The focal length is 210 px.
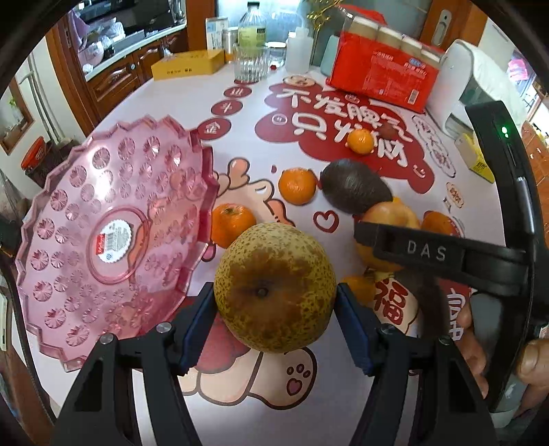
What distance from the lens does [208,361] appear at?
15.8cm

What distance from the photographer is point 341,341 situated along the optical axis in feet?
0.572

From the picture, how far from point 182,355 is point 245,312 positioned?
0.036 m

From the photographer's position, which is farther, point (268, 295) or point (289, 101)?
point (289, 101)

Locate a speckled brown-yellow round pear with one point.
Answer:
(275, 286)

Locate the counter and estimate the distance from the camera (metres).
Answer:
[192,100], 0.336 metres

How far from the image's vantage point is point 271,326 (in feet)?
0.286

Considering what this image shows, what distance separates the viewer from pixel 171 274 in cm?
14.5

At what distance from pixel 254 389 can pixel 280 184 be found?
0.675 ft

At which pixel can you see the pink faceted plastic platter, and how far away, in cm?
(103, 233), 19.7 cm

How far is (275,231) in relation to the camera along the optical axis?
0.103 meters

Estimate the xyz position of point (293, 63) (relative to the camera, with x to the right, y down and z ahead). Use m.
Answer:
(0.052, -0.427, 0.407)

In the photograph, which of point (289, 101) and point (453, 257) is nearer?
point (453, 257)

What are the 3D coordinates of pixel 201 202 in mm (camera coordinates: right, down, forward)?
(-54, -22, 151)

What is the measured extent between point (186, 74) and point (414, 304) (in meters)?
0.649

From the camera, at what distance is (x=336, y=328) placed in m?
0.180

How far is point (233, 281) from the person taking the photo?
0.094m

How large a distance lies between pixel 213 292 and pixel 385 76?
1.760 feet

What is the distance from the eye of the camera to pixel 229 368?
0.514 feet

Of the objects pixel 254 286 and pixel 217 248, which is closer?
pixel 254 286
